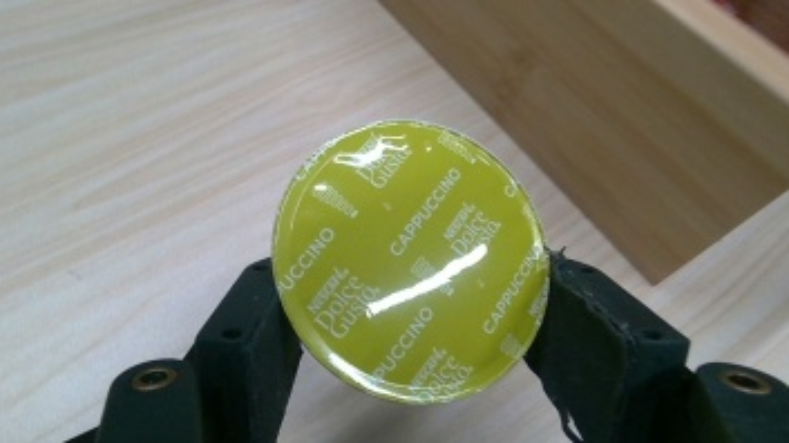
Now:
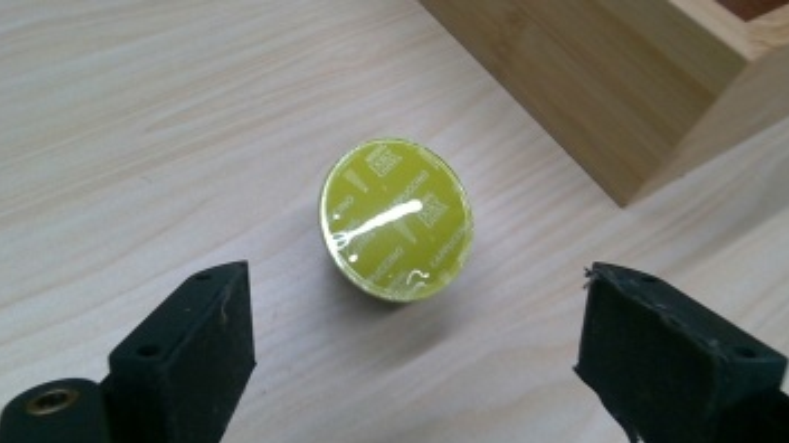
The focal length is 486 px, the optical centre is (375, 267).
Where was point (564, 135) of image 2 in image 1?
[581, 195]
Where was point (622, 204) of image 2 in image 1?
[654, 281]
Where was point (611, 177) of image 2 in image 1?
[640, 250]
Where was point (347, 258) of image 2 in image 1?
moved
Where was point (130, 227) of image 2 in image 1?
[54, 341]
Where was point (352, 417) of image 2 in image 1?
out of view
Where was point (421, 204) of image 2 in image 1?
moved
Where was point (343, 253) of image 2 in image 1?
moved
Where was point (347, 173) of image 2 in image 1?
moved
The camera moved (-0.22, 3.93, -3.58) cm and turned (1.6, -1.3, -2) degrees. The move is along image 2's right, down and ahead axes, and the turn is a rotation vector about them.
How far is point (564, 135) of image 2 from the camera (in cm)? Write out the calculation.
In image 1: (581, 195)
Lens distortion: small
With the camera's turn undone = (581, 195) rotated by (-1.6, 1.3, 2) degrees = (596, 216)
Disparity in y = 216 − 135 = 81 px
Pixels from centre = 216 − 267 = -51 px
Depth = (focal length × move down − pixels from centre × move ahead) ÷ disparity = (486 × 3.93 − (-51) × (-3.58)) ÷ 81 = (1909.98 − 182.58) ÷ 81 = 1727.4 ÷ 81 = 21.3 cm
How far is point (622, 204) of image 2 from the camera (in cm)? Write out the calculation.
In image 1: (654, 281)
Lens distortion: small
With the camera's turn undone = (654, 281) rotated by (-1.6, 1.3, 2) degrees = (668, 305)
Disparity in y = 305 − 204 = 101 px
Pixels from centre = 305 − 267 = 38 px
Depth = (focal length × move down − pixels from centre × move ahead) ÷ disparity = (486 × 3.93 − 38 × (-3.58)) ÷ 101 = (1909.98 − (-136.04)) ÷ 101 = 2046.02 ÷ 101 = 20.3 cm
